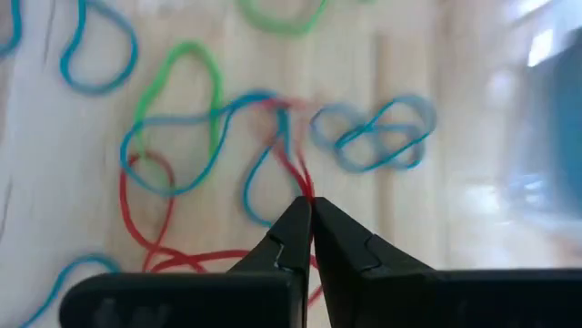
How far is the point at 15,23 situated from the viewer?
13.1 centimetres

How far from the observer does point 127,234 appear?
0.433ft

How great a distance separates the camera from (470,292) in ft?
0.116

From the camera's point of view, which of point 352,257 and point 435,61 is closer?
point 352,257

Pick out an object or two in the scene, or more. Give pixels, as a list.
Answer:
- blue band (196, 145)
- red band (145, 227)
- green band (177, 82)

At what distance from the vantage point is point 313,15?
0.172 meters

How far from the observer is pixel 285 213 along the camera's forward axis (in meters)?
0.088

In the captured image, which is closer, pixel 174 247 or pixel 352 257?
pixel 352 257

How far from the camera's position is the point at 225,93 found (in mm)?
152

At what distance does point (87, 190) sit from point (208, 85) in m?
0.074

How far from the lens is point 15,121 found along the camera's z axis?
0.126 m

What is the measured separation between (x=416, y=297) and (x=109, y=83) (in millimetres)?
152

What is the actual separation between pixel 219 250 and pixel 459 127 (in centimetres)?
16.4

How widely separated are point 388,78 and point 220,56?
100 mm

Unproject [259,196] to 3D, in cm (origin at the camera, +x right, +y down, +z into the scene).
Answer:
(-1.5, 1.7, 15.0)

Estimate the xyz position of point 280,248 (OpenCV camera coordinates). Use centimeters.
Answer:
(-0.2, 1.9, 6.7)

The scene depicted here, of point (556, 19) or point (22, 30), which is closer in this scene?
point (22, 30)

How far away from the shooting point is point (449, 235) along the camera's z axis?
17.6 cm
